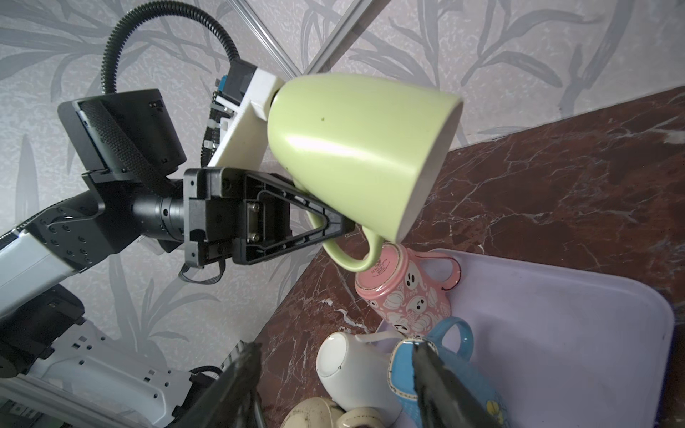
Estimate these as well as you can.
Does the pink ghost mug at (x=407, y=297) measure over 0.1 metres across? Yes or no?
Yes.
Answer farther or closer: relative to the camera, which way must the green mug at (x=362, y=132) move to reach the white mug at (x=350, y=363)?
Farther.
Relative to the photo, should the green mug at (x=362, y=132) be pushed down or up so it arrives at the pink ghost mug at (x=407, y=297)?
Down.
